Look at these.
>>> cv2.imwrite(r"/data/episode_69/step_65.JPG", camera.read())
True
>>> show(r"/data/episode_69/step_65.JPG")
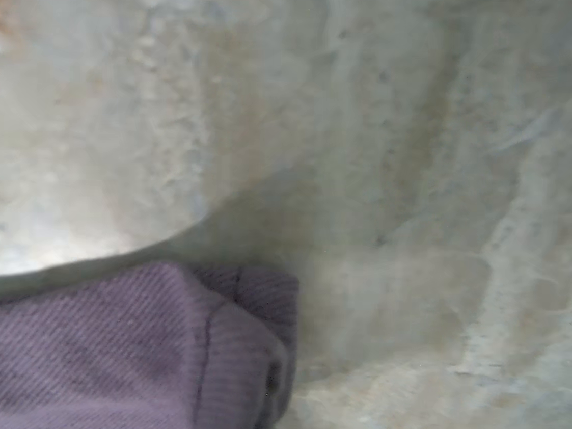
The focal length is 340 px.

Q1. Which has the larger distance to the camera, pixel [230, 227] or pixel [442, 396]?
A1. Comparing pixel [230, 227] with pixel [442, 396], the object at greater depth is pixel [442, 396].

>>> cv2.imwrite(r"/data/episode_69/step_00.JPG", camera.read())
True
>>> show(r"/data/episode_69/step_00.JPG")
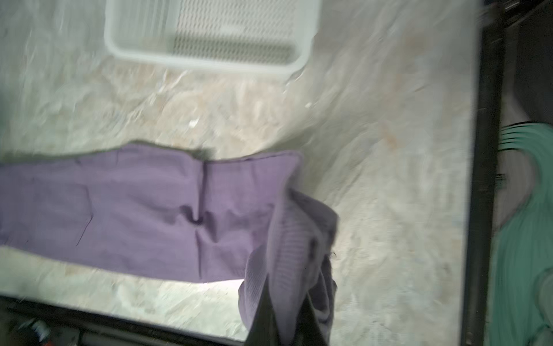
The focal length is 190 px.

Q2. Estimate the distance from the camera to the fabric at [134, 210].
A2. From where the picture was taken, the fabric at [134, 210] is about 16.0 inches away.

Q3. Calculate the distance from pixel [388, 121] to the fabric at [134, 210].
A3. The Euclidean distance from pixel [388, 121] to the fabric at [134, 210] measures 21.4 inches.

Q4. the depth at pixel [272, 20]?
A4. Pixel [272, 20] is at a depth of 16.2 inches.

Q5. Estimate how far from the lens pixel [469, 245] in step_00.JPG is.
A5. In camera coordinates, pixel [469, 245] in step_00.JPG has a depth of 14.8 inches.

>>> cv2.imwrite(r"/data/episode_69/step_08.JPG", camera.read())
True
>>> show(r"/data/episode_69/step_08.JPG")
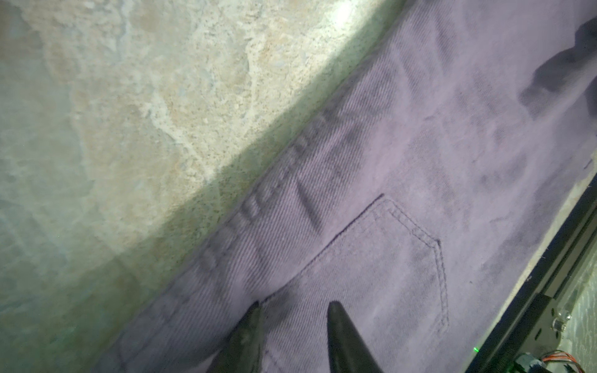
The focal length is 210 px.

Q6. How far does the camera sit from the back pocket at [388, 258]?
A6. In this image, the depth of the back pocket at [388, 258] is roughly 5.0 inches.

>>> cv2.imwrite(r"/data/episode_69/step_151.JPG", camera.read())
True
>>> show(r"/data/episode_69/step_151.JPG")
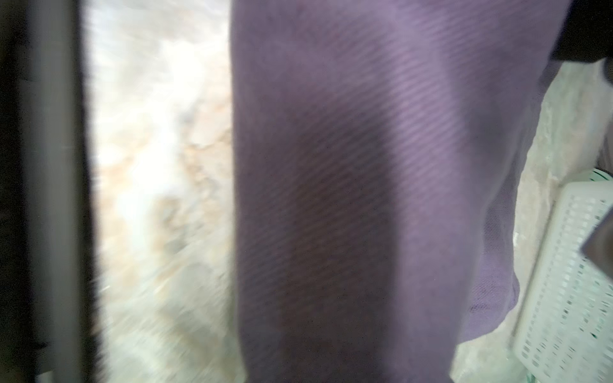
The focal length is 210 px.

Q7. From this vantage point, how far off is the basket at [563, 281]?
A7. Looking through the camera, the basket at [563, 281] is about 12.1 inches away.

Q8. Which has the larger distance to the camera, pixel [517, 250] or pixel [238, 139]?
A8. Of pixel [517, 250] and pixel [238, 139], the more distant from the viewpoint is pixel [517, 250].

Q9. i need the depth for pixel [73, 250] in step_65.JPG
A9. Relative to the camera, pixel [73, 250] in step_65.JPG sits at a depth of 2.6 inches.

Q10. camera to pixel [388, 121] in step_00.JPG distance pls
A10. The image puts pixel [388, 121] in step_00.JPG at a depth of 14.8 inches.

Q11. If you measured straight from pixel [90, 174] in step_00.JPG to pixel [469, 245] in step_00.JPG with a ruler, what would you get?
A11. Between pixel [90, 174] in step_00.JPG and pixel [469, 245] in step_00.JPG, the distance is 31.1 inches.

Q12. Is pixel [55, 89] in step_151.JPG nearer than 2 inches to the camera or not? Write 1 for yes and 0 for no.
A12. 0

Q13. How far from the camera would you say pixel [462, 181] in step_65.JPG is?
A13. Pixel [462, 181] in step_65.JPG lies at roughly 3.1 inches from the camera.

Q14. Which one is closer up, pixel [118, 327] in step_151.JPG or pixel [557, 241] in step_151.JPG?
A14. Measured from the camera, the closer of pixel [118, 327] in step_151.JPG and pixel [557, 241] in step_151.JPG is pixel [118, 327] in step_151.JPG.

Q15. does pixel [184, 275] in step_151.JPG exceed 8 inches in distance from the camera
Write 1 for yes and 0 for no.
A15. 0

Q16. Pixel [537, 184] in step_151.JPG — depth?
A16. The estimated depth of pixel [537, 184] in step_151.JPG from the camera is 11.7 inches.

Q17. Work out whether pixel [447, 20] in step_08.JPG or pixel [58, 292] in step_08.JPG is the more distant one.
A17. For pixel [447, 20] in step_08.JPG versus pixel [58, 292] in step_08.JPG, the deeper object is pixel [447, 20] in step_08.JPG.

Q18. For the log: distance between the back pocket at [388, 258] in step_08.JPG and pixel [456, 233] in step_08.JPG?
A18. The segment joining the back pocket at [388, 258] in step_08.JPG and pixel [456, 233] in step_08.JPG has a length of 2.8 inches.

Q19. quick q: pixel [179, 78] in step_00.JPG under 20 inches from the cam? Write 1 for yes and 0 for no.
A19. 1

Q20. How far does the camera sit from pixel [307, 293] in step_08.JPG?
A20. The distance between the lens and pixel [307, 293] in step_08.JPG is 4.2 inches.

